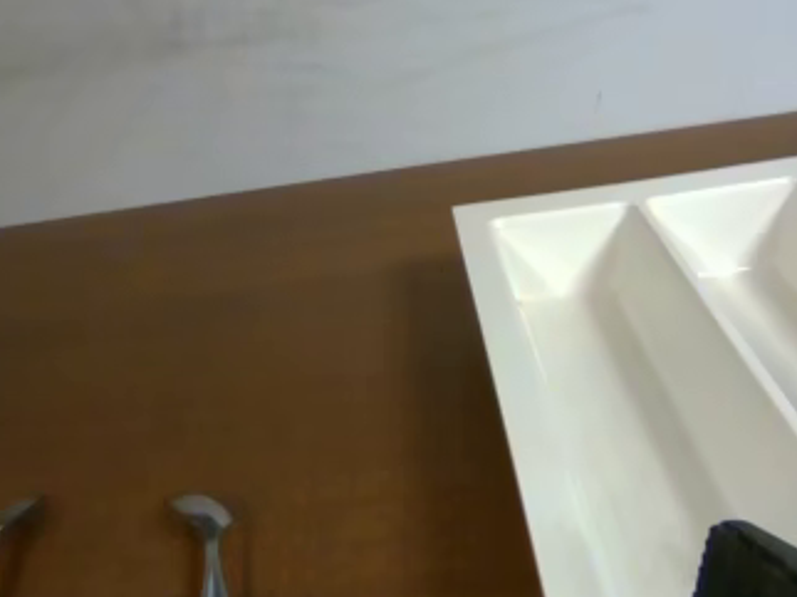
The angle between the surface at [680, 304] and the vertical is 15 deg.
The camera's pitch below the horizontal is 32 deg.
